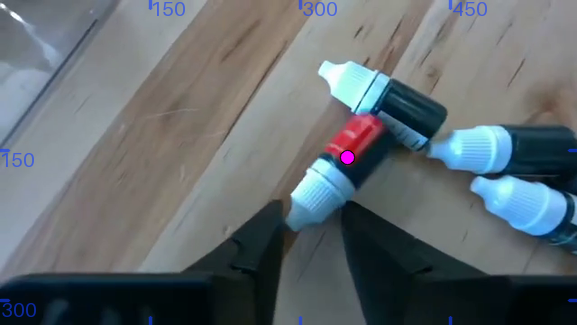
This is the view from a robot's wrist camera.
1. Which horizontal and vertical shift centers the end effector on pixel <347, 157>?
1.0 cm right; 2.3 cm up
